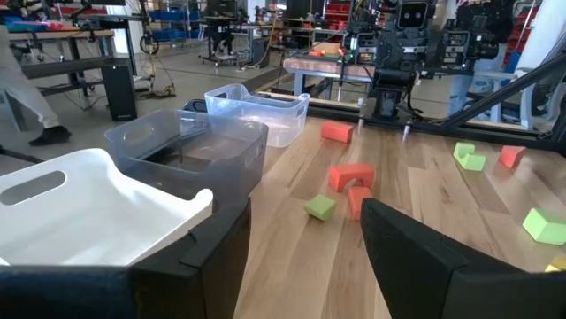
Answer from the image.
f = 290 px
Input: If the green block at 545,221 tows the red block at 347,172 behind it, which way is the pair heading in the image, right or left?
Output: Right.
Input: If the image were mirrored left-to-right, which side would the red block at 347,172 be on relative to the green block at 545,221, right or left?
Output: Right.
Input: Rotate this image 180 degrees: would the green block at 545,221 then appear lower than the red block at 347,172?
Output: No.
